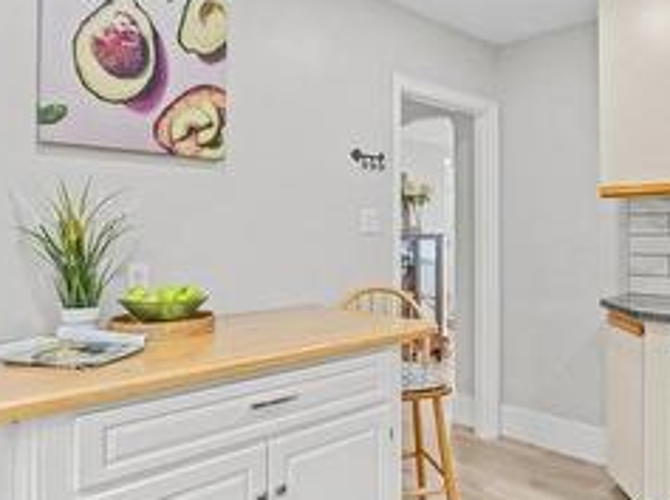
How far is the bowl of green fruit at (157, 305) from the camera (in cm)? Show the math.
Edges: (119, 304), (208, 299)
Actual size ≈ 27.1 cm
Apparent size = √((208 - 119)² + (304 - 299)²) = 89 px
Focal length ≈ 580 px
Distance = focal length × actual size / apparent size = 580 × 27.1 / 89 = 176.6 cm
